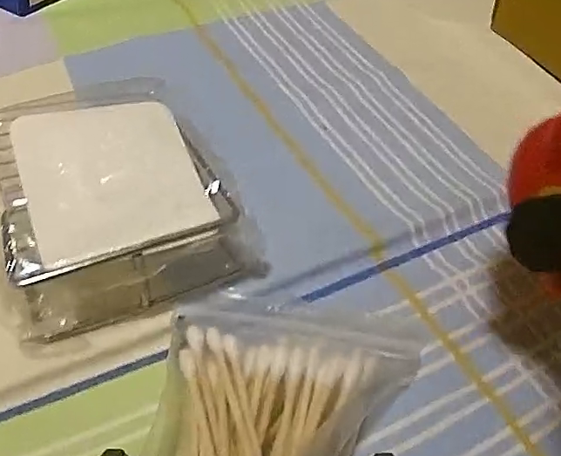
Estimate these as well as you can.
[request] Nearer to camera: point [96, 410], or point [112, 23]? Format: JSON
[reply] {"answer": "point [96, 410]"}
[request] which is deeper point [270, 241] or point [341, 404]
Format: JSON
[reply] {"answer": "point [270, 241]"}
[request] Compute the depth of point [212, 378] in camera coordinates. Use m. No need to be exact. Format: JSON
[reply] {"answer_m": 0.15}
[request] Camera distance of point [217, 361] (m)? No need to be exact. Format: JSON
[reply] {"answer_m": 0.16}
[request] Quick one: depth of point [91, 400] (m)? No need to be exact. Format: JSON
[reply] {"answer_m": 0.17}
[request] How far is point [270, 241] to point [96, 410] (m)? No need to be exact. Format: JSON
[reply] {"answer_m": 0.08}
